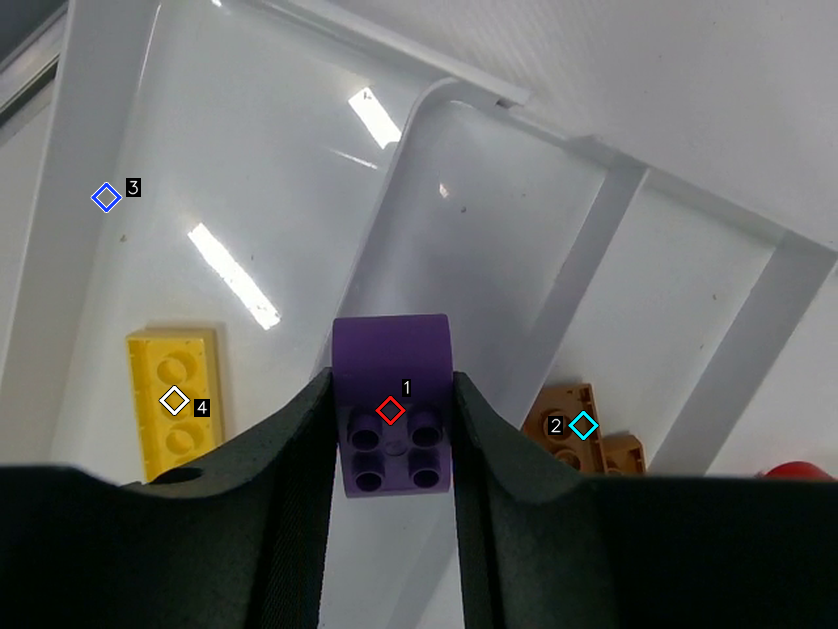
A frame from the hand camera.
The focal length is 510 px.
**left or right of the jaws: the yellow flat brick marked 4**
The yellow flat brick marked 4? left.

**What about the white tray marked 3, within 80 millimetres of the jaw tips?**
no

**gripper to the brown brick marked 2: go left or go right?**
My answer: right.

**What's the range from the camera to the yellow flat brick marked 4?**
Close to 212 millimetres.

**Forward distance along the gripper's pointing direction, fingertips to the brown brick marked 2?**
Around 21 millimetres forward.

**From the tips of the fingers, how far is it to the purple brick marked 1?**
16 millimetres.

